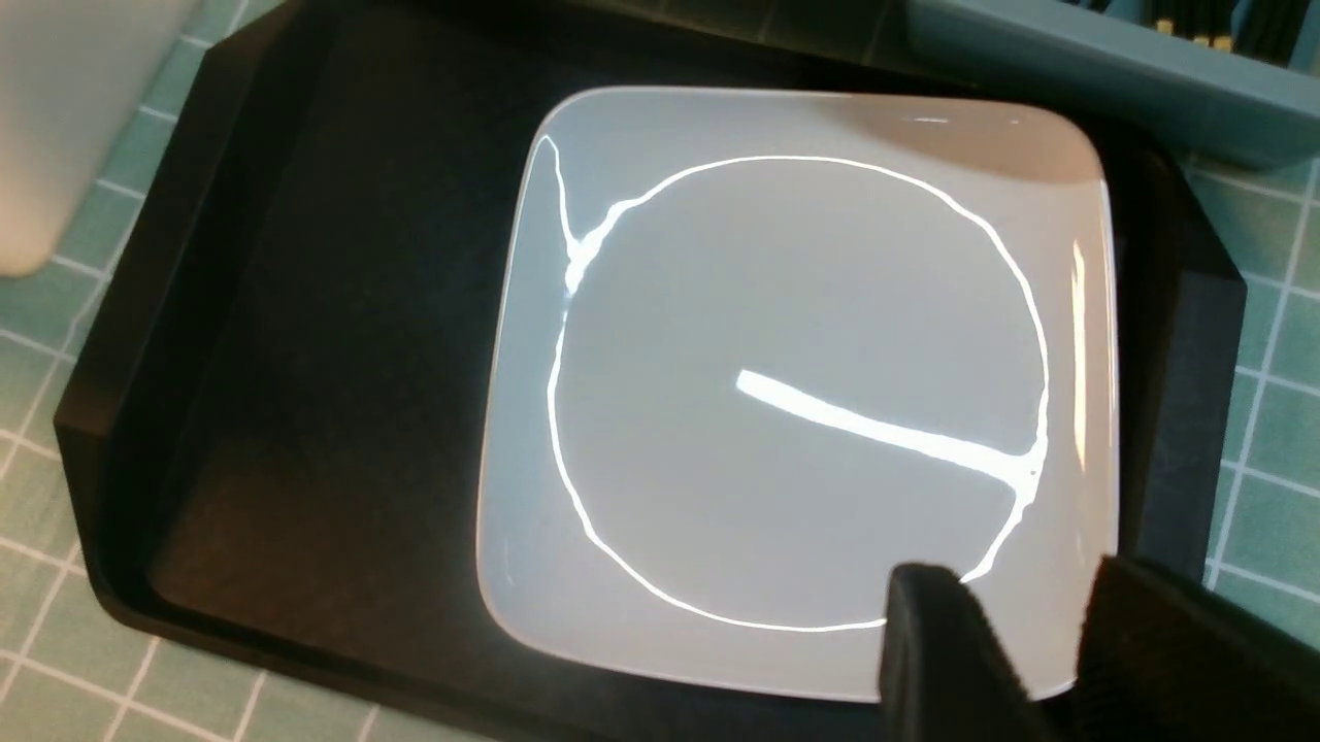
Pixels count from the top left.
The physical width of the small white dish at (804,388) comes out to 24.7 centimetres.
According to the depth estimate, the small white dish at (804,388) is 38.2 centimetres from the camera.
